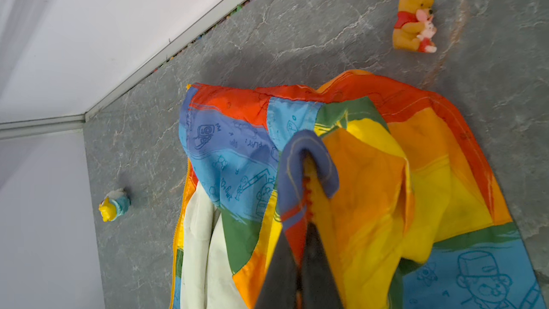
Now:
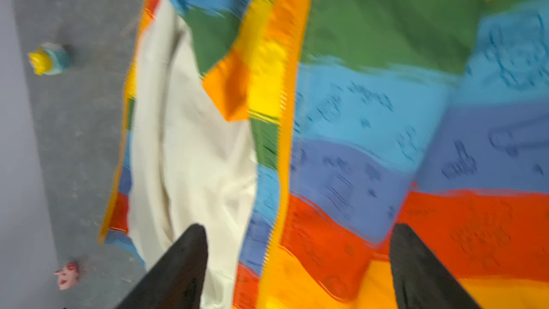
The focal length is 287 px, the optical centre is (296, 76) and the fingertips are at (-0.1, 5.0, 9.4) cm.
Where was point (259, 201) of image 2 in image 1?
out of view
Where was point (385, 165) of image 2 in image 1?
out of view
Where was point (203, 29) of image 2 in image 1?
[232, 231]
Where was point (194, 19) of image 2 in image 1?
[225, 219]
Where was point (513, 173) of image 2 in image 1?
out of view
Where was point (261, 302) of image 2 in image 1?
out of view
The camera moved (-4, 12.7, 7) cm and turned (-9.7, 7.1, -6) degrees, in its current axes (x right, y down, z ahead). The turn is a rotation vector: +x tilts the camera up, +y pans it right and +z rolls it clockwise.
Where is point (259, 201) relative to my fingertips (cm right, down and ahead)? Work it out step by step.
Match in image 1: out of view, so can't triangulate
Depth by eye ≈ 25.4 cm
Right of the camera ≈ -3.3 cm
Down from the camera ≈ 10.3 cm
Offset = (right, down, depth) − fingertips = (-3.3, 10.3, 25.4) − (-0.1, 5.0, 9.4) = (-3.2, 5.3, 16.0) cm
Between the fingers? no
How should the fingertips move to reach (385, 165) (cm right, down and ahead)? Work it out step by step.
Match in image 1: out of view, so can't triangulate
Depth by eye ≈ 18.0 cm
Right of the camera ≈ 5.6 cm
Down from the camera ≈ 5.2 cm
Offset = (right, down, depth) − fingertips = (5.6, 5.2, 18.0) − (-0.1, 5.0, 9.4) = (5.7, 0.2, 8.6) cm
Between the fingers? no
